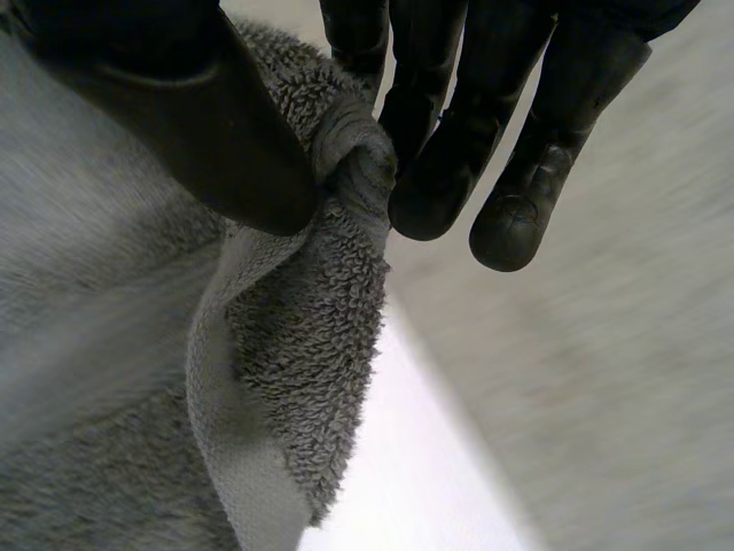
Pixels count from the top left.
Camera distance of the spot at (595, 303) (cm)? 50.6 cm
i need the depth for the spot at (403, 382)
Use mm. 543 mm
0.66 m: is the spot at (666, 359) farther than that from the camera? no
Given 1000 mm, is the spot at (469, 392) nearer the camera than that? yes
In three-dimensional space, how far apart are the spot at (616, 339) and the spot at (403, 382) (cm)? 24.5 cm
